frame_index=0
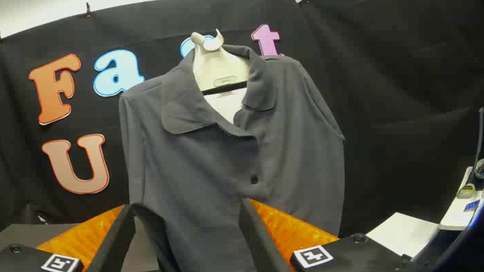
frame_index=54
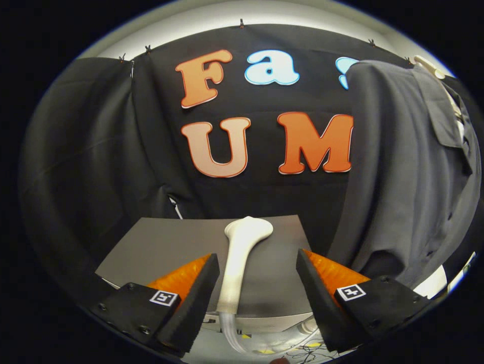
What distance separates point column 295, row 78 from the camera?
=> 62.7 cm
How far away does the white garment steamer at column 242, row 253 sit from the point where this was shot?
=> 31.0 cm
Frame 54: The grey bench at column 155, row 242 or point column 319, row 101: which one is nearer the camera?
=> the grey bench at column 155, row 242
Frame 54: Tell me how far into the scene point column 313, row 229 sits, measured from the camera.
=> 94.3 cm
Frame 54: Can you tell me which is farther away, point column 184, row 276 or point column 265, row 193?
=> point column 265, row 193
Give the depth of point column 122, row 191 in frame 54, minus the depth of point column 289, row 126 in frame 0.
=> 28.5 cm
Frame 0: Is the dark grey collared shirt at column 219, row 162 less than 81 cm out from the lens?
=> yes
